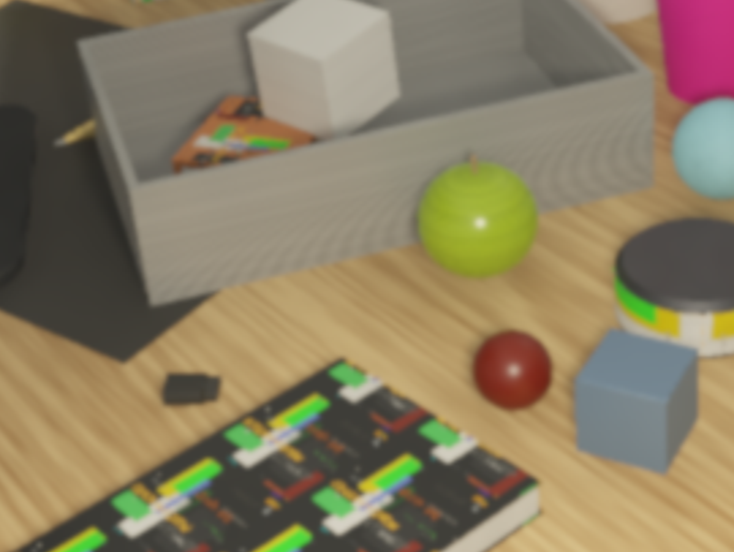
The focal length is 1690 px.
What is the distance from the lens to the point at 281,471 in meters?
0.783

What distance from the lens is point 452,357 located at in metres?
0.875

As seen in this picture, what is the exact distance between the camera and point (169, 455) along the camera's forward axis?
829 millimetres

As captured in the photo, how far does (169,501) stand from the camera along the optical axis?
77.2 centimetres

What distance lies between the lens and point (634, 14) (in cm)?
117.8

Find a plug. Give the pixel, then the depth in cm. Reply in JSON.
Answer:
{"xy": [191, 387], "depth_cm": 85.8}

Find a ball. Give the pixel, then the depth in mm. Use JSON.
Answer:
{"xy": [512, 371], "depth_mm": 810}

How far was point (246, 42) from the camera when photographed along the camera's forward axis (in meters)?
1.085
